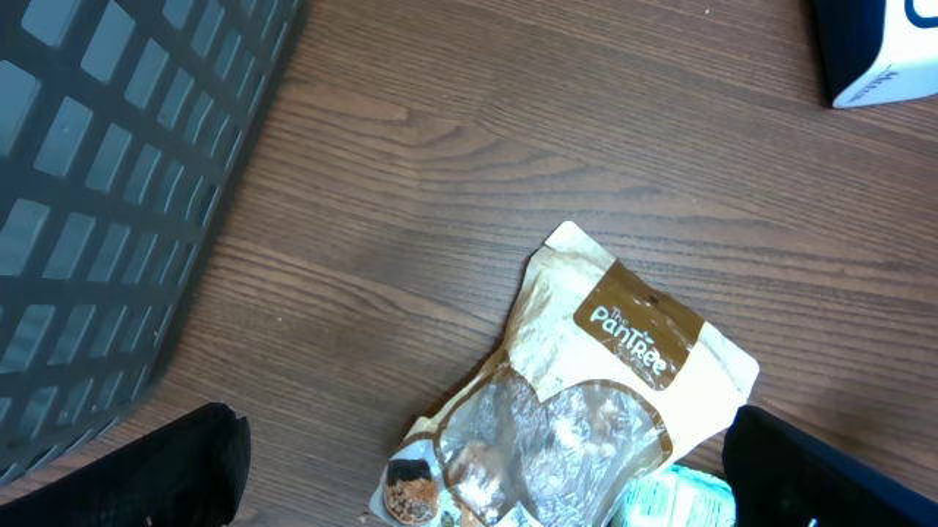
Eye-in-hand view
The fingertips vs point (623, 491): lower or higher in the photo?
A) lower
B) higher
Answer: B
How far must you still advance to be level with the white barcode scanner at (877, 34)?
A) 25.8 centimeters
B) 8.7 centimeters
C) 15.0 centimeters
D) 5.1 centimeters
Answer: A
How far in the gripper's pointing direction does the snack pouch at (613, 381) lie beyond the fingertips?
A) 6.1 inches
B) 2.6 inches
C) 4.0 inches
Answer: A
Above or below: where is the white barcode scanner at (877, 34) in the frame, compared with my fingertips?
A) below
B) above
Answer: B
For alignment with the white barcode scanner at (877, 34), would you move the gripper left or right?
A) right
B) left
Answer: A
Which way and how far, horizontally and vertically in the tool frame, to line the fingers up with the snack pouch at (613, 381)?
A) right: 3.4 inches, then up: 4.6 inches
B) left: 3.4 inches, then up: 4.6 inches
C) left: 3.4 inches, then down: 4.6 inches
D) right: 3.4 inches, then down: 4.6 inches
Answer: D
